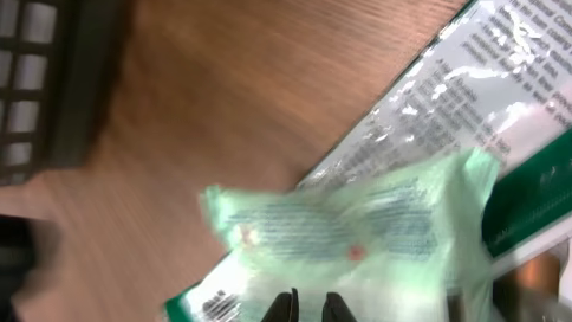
1. Does the spot at [456, 165] fall at a range of less than 6 cm from the camera?
No.
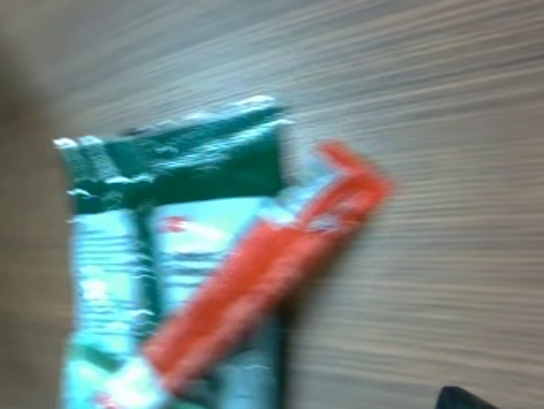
2. Does the spot at [0, 97] fall at a range of less than 60 cm from the camera?
Yes.
